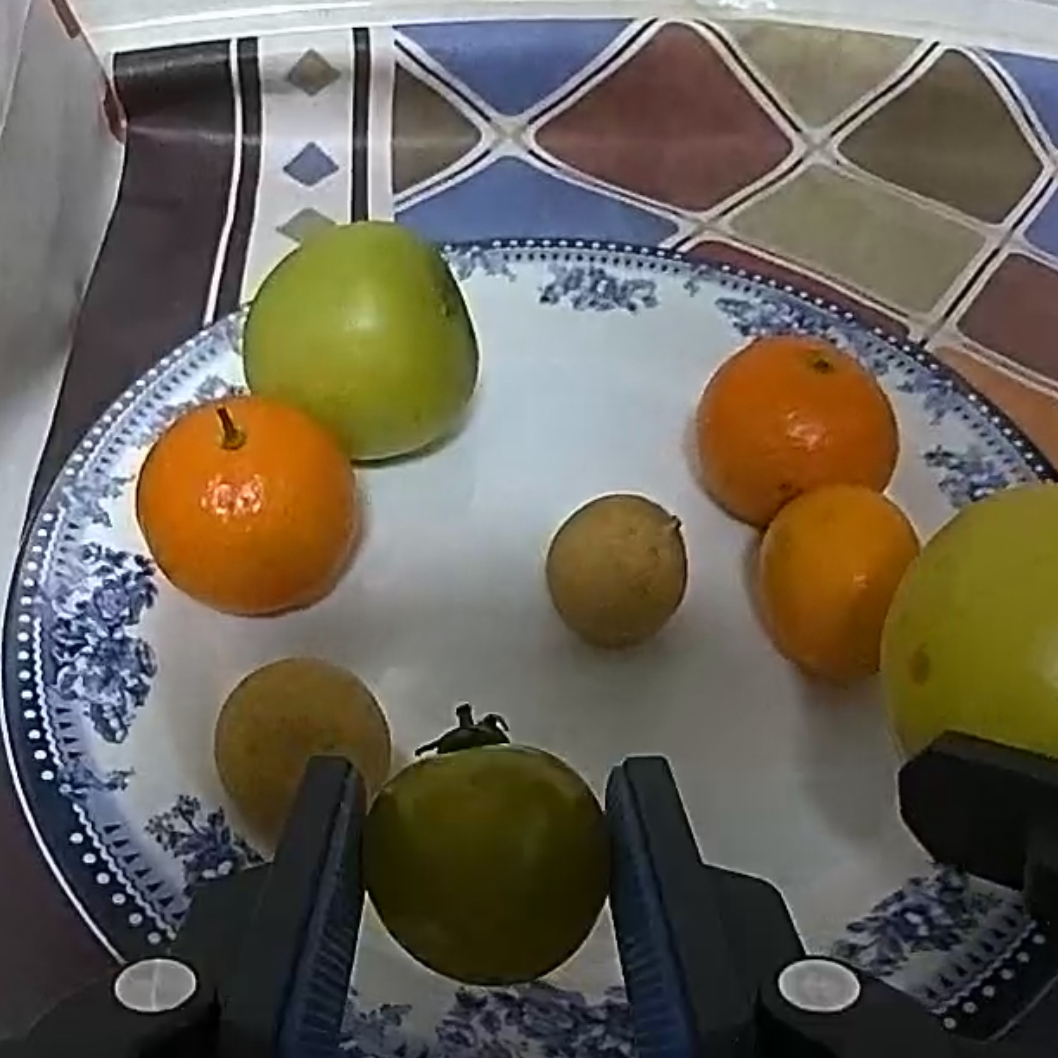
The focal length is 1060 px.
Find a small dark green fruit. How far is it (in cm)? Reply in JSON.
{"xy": [488, 863], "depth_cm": 10.8}
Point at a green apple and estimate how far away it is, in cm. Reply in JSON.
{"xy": [362, 337], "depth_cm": 19.8}
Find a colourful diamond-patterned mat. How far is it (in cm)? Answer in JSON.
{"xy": [1015, 156], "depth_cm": 35.2}
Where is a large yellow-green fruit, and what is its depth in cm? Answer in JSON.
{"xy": [1041, 631], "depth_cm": 12.1}
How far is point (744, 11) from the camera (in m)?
0.338
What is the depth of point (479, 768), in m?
0.115
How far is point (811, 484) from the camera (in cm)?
19.9
